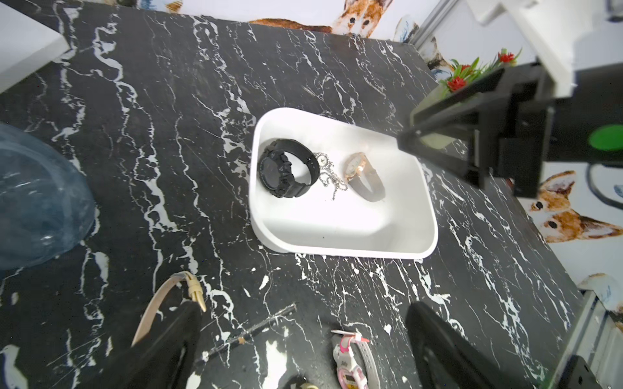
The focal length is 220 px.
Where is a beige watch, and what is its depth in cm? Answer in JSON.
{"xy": [358, 164], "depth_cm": 32.2}
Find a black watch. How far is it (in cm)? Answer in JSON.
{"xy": [277, 180], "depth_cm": 25.0}
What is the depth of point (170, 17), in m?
0.338
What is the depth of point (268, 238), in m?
0.195
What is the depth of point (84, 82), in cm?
25.2
